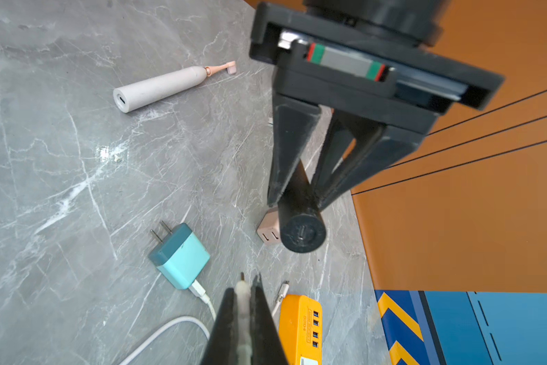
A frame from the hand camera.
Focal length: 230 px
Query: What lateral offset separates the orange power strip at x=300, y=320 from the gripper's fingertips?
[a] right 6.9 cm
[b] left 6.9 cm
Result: [a]
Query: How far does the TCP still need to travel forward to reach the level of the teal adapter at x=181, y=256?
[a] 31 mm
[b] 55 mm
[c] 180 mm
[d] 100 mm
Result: [d]
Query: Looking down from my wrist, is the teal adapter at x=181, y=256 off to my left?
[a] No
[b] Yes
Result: [b]
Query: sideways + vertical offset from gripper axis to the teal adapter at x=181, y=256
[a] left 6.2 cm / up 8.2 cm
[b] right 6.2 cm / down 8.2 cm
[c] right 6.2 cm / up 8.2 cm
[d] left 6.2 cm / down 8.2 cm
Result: [d]
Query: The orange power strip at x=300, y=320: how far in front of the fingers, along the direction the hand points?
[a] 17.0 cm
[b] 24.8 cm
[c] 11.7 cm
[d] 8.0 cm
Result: [c]
